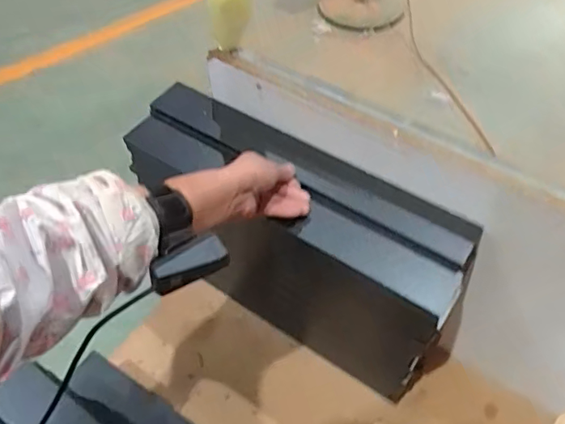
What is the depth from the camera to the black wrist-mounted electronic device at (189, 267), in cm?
46.5
